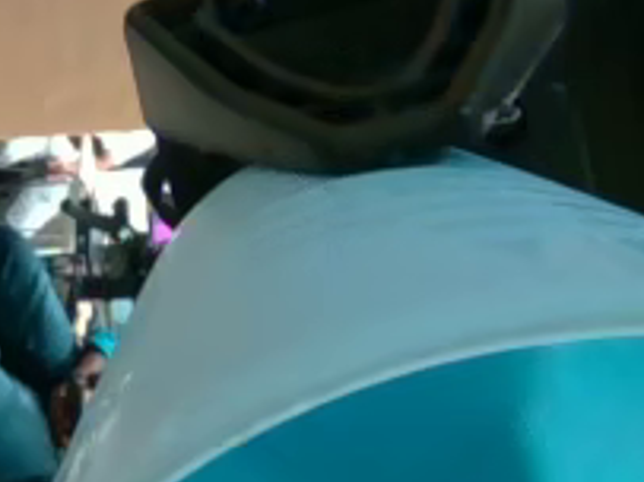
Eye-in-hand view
Prompt: How far off is point 588,11 from whoever took this picture (millimeters)?
Response: Roughly 215 millimetres from the viewpoint.

Prompt: Is it point 26,340 or point 125,61 that's farther from the camera?
Response: Probably point 26,340.

Prompt: Which is closer to the camera if you compare point 23,283 and point 55,36?
Response: Point 55,36 is nearer the lens.

Prompt: which is deeper point 87,125 or point 26,296
Response: Point 26,296 is the farther one.

Prompt: how far between point 125,61 and point 588,11
Give it in millimeters.
Response: They're about 761 millimetres apart.

